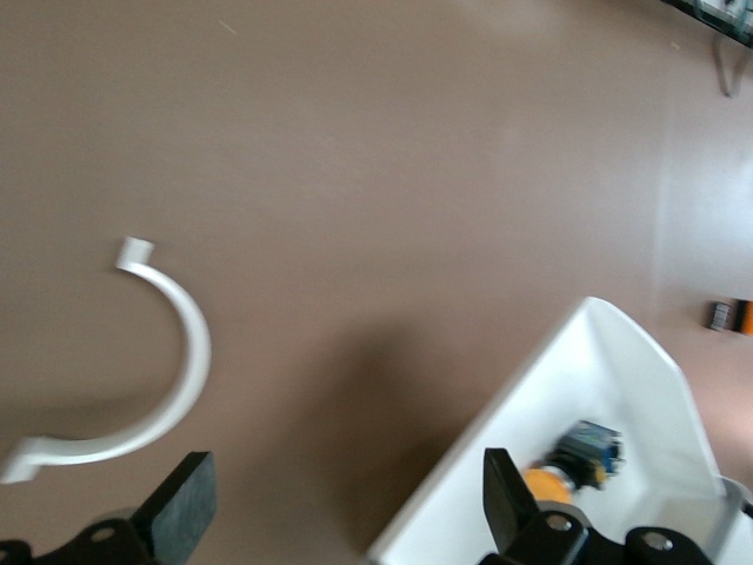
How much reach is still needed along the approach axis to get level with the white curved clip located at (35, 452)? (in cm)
16.7 centimetres ahead.

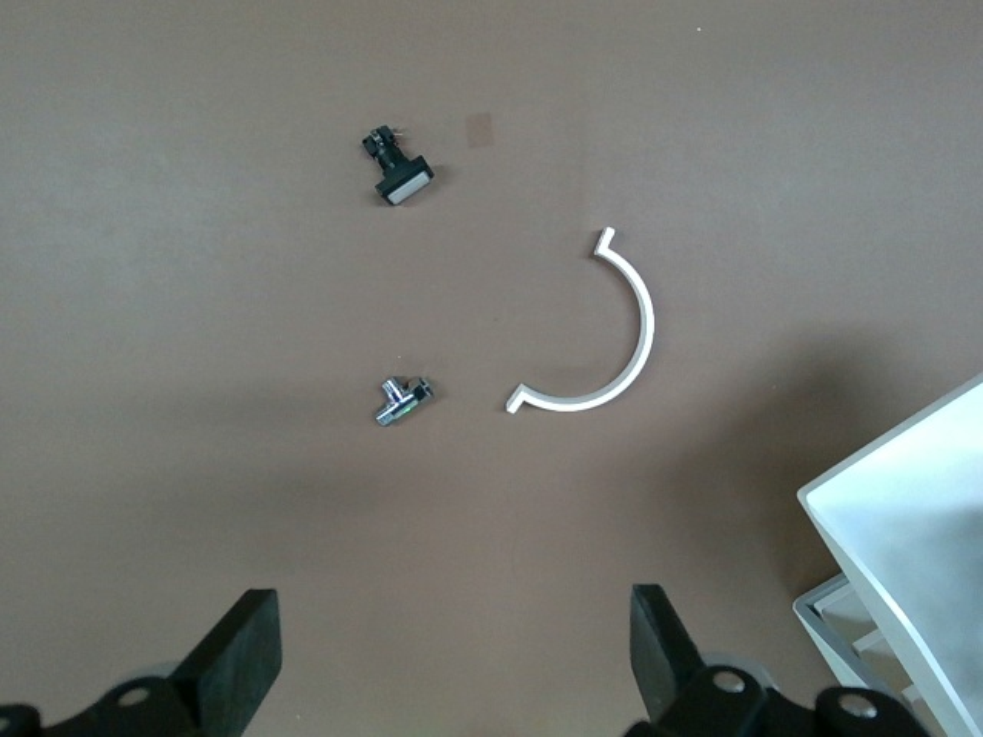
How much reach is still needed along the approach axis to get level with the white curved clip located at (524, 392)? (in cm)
41.0 centimetres ahead.

